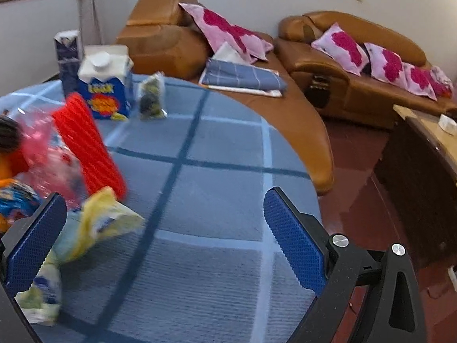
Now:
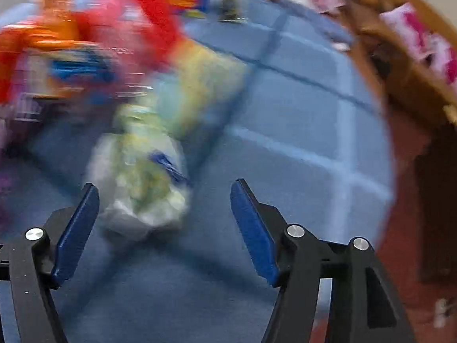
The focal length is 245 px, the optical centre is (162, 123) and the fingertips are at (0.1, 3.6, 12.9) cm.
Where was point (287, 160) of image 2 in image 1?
[210, 252]
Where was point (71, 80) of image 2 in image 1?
[10, 215]
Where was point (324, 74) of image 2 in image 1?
[247, 151]
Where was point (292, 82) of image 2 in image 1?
[214, 171]
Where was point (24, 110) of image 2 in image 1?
out of view
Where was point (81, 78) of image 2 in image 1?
[16, 216]
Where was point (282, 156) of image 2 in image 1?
[205, 249]
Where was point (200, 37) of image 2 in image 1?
[122, 144]
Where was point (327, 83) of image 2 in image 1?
[249, 162]
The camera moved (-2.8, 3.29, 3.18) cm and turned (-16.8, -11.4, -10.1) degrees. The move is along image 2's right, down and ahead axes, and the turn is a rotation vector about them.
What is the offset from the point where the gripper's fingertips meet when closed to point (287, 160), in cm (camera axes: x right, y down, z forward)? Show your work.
Same point in image 1: (210, 252)
Lens distortion: too large to triangulate
Depth: about 15.5 cm
Right of the camera: about 8.8 cm
Down from the camera: about 2.6 cm
Offset = (right, down, depth) - fingertips = (8.8, 2.6, 15.5) - (0.1, 3.6, 12.9) = (8.7, -1.0, 2.6) cm
Between the fingers? no
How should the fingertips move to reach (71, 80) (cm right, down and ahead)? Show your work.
Same point in image 1: (10, 215)
Lens distortion: too large to triangulate
Depth: about 14.2 cm
Right of the camera: about -5.6 cm
Down from the camera: about -2.7 cm
Offset = (right, down, depth) - fingertips = (-5.6, -2.7, 14.2) - (0.1, 3.6, 12.9) = (-5.7, -6.3, 1.3) cm
Between the fingers? no
